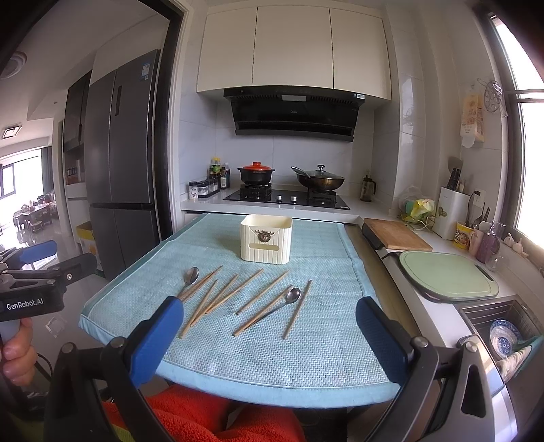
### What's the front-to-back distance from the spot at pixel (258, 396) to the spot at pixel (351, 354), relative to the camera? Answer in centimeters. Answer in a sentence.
Subtracting the depth of the spot at pixel (258, 396) from that of the spot at pixel (351, 354) gives 6.7 cm.

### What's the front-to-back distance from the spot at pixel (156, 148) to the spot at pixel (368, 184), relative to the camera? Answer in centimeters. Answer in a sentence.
Subtracting the depth of the spot at pixel (156, 148) from that of the spot at pixel (368, 184) gives 36.8 cm.

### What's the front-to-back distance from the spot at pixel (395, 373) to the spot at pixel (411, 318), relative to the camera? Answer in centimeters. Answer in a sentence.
Subtracting the depth of the spot at pixel (395, 373) from that of the spot at pixel (411, 318) gives 35.1 cm.

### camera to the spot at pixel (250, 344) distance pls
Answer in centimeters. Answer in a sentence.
From where the picture was taken, the spot at pixel (250, 344) is about 37.5 cm away.

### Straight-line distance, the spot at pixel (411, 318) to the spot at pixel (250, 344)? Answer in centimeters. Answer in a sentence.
The 3D distance between the spot at pixel (411, 318) and the spot at pixel (250, 344) comes to 40.6 cm.

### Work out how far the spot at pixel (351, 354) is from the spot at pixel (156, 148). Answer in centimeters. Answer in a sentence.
The Euclidean distance from the spot at pixel (351, 354) to the spot at pixel (156, 148) measures 129.3 cm.

